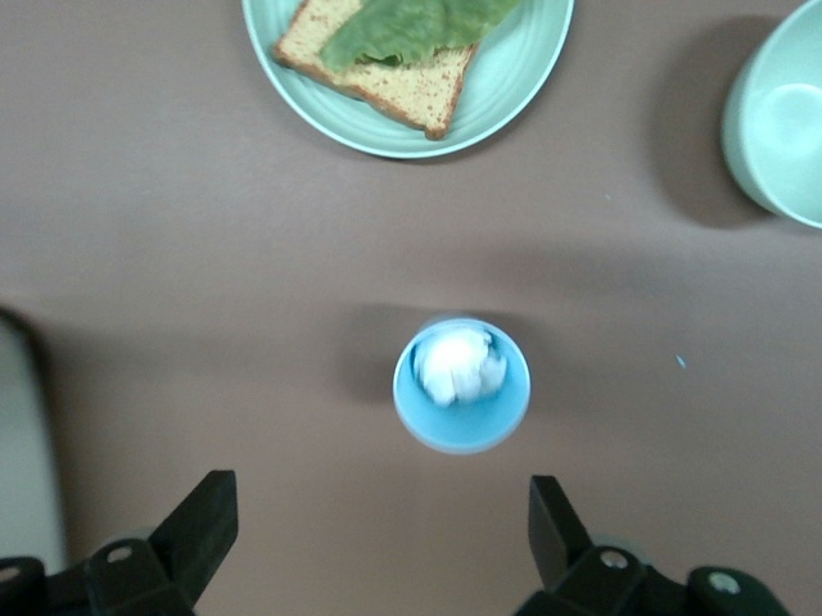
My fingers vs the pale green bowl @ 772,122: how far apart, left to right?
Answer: right 0.242 m
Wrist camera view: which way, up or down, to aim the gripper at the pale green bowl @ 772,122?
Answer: up
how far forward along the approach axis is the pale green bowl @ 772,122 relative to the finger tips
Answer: approx. 0.172 m
